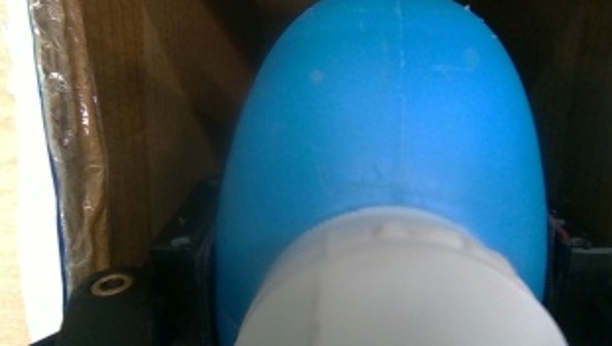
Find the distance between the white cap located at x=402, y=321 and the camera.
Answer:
5.2cm
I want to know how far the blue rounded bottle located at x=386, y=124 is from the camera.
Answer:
6.9cm
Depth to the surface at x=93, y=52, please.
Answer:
7.1cm
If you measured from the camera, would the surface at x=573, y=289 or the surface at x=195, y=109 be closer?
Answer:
The surface at x=573, y=289
